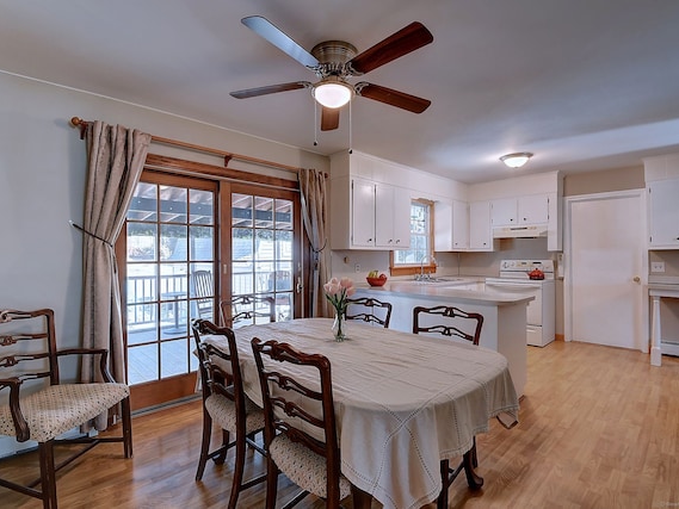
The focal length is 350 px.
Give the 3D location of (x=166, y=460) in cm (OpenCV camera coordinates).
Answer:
(-111, 133, 225)

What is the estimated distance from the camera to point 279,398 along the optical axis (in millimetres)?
1478

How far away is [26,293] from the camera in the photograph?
7.88 ft

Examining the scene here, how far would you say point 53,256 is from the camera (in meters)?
2.50

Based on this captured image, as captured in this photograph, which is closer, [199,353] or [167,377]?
[199,353]

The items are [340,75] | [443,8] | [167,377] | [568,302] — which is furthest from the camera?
[568,302]

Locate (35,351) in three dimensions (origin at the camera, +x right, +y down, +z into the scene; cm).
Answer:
(-210, 67, 242)

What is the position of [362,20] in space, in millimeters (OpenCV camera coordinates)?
(117, -1195, 1777)

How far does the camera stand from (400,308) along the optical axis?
3656mm

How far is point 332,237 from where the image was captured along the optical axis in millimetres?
4145

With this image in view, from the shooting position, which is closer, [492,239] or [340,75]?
[340,75]

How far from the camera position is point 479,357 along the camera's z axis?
1.79 metres

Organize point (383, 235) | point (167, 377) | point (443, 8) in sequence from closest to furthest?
point (443, 8) → point (167, 377) → point (383, 235)

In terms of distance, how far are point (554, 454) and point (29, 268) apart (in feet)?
12.2

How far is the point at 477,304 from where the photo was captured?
2929 millimetres

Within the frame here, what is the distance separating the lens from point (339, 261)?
4278 millimetres

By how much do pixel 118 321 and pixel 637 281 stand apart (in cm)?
600

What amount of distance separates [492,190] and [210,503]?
541 centimetres

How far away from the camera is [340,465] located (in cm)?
129

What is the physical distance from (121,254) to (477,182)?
5101 millimetres

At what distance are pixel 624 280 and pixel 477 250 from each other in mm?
1955

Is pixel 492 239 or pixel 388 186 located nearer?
pixel 388 186

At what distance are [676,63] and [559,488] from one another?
8.74 feet
